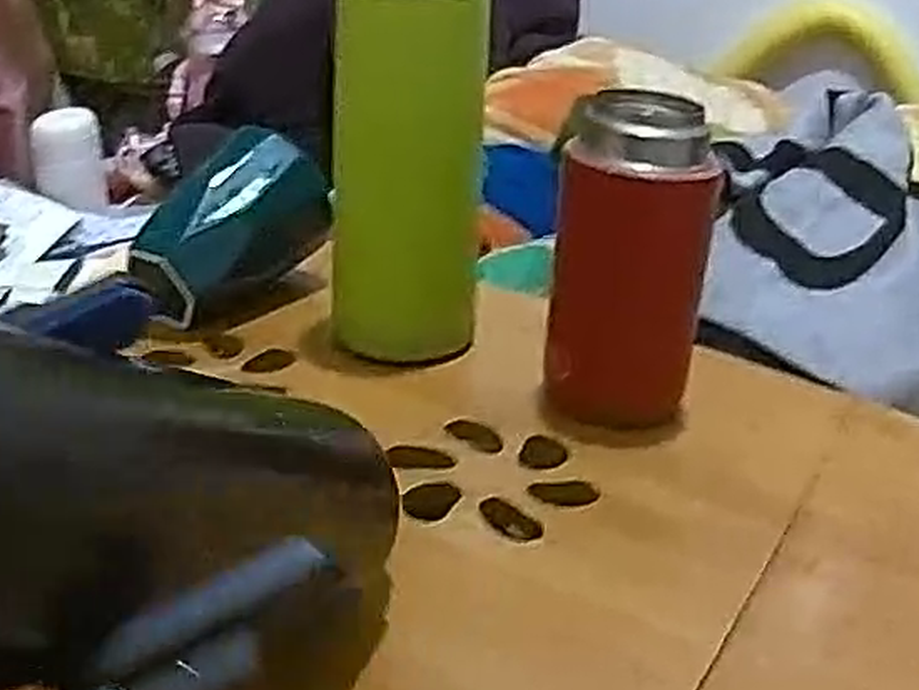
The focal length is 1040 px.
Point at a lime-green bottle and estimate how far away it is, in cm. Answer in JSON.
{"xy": [408, 91], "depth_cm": 38.0}
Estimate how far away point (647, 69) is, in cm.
101.9
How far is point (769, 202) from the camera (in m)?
0.632
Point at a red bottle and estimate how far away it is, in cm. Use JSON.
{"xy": [640, 181], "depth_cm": 34.8}
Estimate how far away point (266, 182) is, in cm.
45.8
